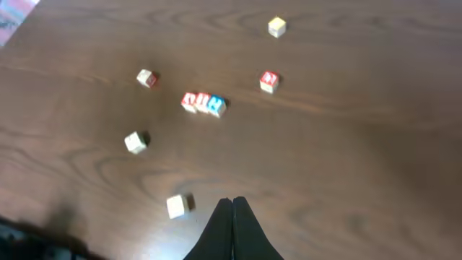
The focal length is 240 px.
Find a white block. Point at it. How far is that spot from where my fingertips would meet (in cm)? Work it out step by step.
Where the fingertips would meet: pixel (228, 214), depth ≈ 9.5 cm
White block: pixel (135, 143), depth ≈ 50.8 cm
Ahead = object depth - fingertip depth = 50.8 - 9.5 = 41.3 cm
Right of the fingertips ≈ -20.3 cm
Down from the fingertips ≈ -0.3 cm
Distance = sqrt(ahead^2 + right^2 + down^2) = sqrt(41.3^2 + (-20.3)^2 + (-0.3)^2) = 46.0 cm
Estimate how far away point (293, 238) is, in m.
0.404
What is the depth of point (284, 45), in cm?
57.7
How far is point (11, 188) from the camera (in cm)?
55.7
